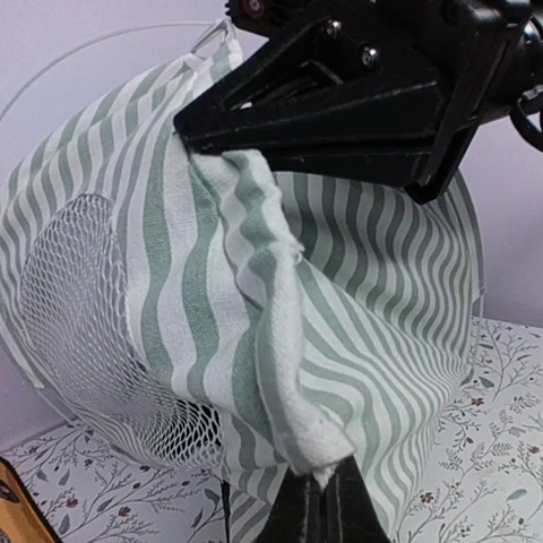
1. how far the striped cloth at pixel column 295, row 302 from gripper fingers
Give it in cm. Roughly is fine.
4 cm
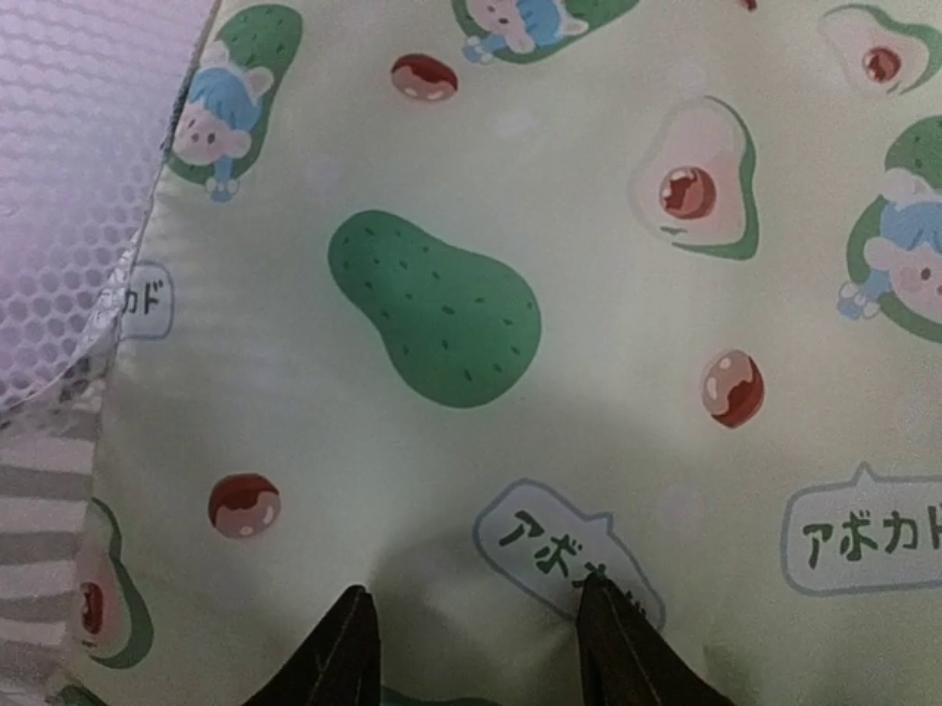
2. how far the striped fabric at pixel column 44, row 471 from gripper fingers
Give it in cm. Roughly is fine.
12 cm
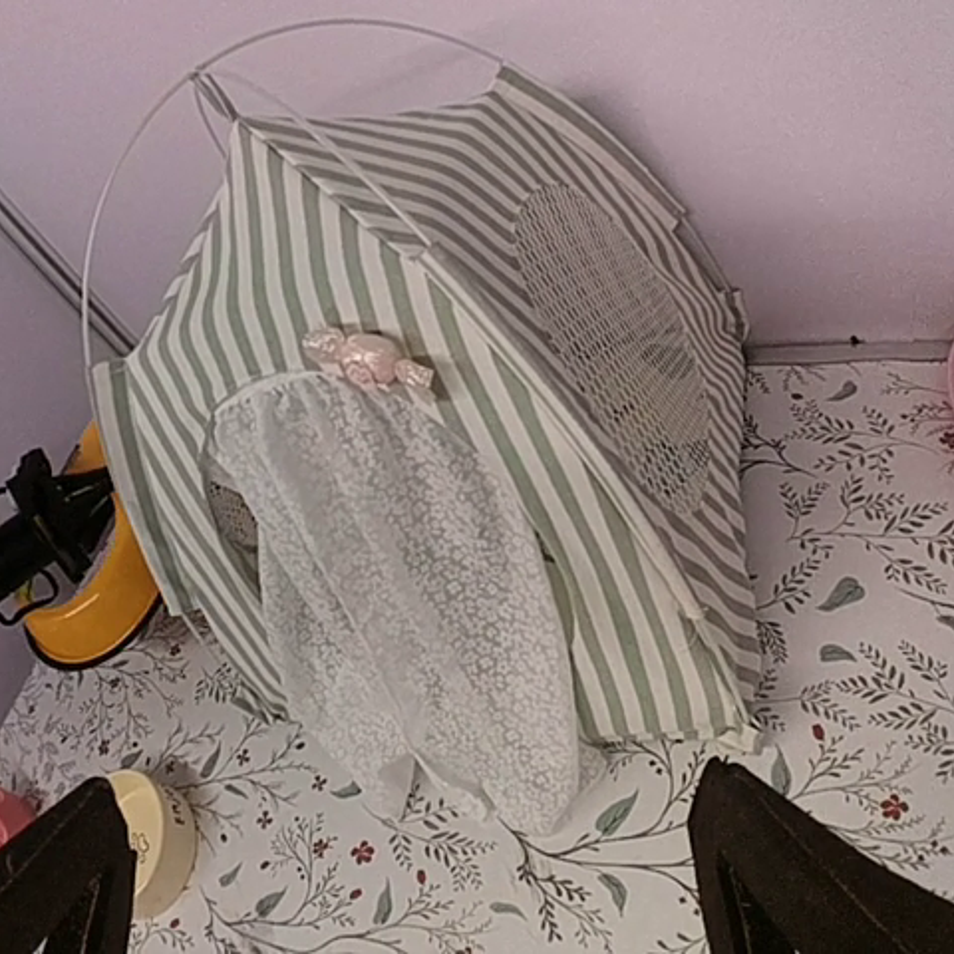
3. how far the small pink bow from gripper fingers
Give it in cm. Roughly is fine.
18 cm
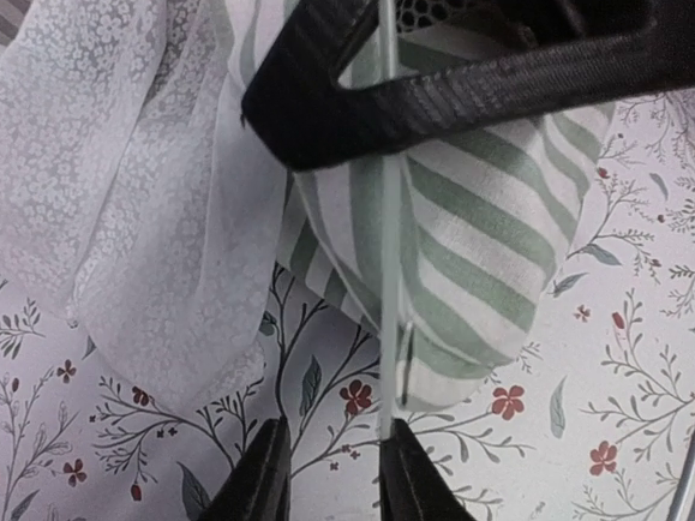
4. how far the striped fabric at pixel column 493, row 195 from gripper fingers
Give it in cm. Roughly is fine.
7 cm
